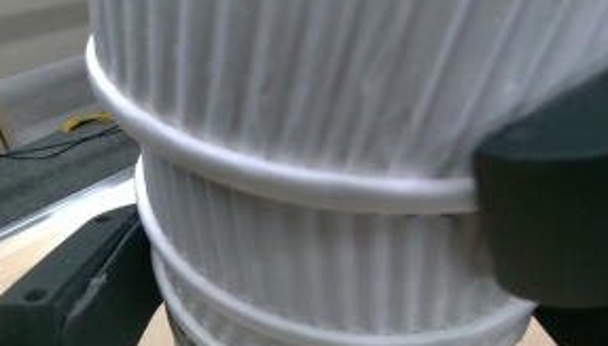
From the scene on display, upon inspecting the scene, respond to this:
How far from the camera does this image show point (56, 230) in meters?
0.415

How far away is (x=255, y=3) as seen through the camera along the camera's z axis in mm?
41

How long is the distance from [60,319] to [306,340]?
3.5 cm

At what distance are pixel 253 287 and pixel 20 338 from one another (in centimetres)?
3.5

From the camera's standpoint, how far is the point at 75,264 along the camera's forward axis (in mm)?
72

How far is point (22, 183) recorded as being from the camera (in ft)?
4.464

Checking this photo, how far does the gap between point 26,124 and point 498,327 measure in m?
1.835

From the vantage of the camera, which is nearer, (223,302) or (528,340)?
(223,302)

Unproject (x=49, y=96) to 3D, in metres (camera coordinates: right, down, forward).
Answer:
(-0.924, -0.276, 1.666)

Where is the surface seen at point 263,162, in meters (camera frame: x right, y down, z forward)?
(-0.004, -0.001, 0.049)

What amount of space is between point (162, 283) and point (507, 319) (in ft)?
0.180

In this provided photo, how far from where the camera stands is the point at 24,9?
4.759ft

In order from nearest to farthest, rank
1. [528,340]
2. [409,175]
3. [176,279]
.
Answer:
[409,175] → [176,279] → [528,340]

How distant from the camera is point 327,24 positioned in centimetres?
4.1

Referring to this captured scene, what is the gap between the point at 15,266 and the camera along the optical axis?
14.98 inches

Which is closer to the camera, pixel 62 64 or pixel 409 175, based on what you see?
pixel 409 175

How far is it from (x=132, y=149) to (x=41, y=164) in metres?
0.280

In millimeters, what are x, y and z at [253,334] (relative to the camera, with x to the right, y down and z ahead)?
(-7, 23, 65)

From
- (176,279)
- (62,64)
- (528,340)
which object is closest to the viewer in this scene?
(176,279)

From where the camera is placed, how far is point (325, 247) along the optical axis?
5.3cm

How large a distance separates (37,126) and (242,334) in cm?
178.6

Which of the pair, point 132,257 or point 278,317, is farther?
point 132,257

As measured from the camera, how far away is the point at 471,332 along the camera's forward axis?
63mm
